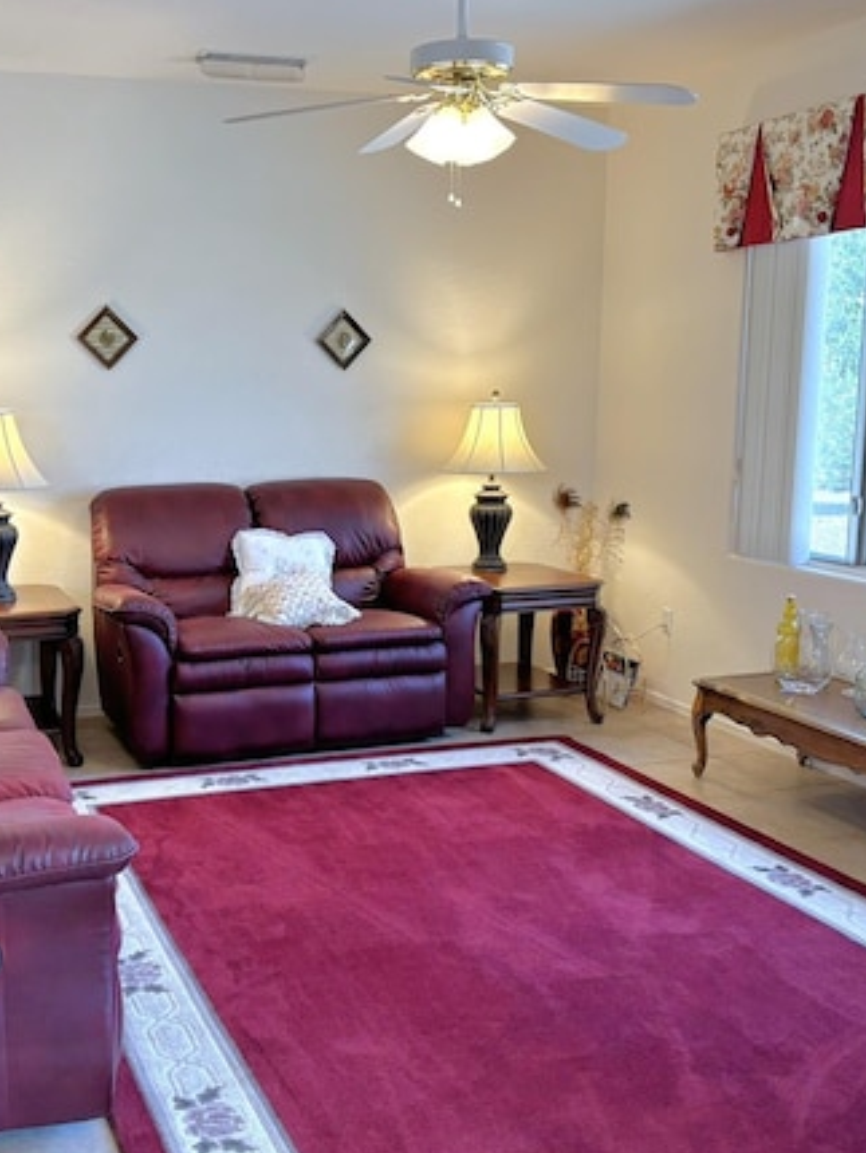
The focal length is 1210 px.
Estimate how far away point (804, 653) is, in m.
4.32
